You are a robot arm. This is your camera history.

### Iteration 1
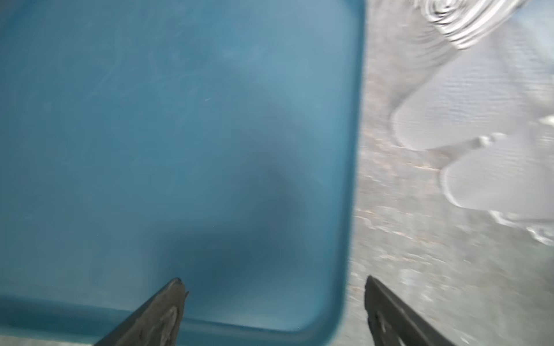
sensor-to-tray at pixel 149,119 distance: 5 inches.

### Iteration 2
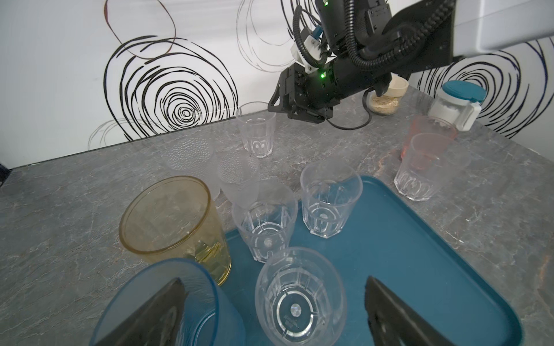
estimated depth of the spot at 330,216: 11 inches.

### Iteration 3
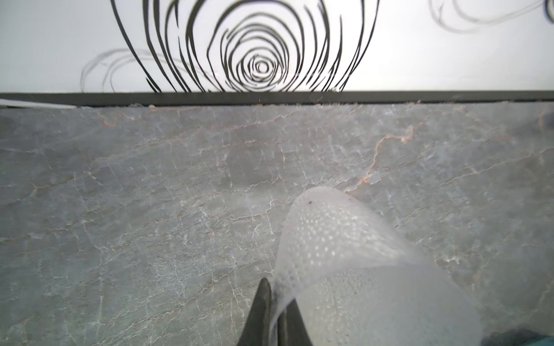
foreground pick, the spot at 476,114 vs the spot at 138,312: The spot at 138,312.
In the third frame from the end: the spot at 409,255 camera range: 7 inches.
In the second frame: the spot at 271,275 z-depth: 8 inches.
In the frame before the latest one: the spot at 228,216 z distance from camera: 14 inches.
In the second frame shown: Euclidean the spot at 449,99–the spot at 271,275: 22 inches.
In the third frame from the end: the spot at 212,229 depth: 5 inches.
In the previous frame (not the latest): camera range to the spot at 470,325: 9 inches.
